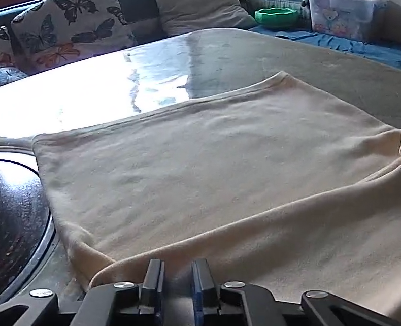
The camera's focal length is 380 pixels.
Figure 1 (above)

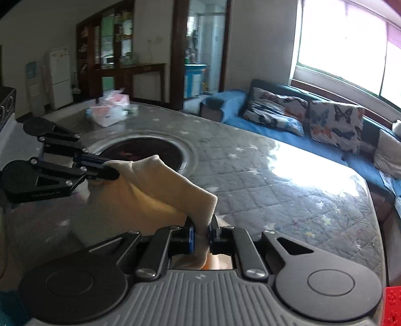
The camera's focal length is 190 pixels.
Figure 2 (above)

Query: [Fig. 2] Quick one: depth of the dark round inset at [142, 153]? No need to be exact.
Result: Roughly 436 mm
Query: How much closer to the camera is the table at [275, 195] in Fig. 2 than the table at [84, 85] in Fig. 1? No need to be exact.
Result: 131 mm
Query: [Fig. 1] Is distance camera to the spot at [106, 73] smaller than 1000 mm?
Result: Yes
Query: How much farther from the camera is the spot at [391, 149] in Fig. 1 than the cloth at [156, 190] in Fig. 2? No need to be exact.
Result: 102 mm
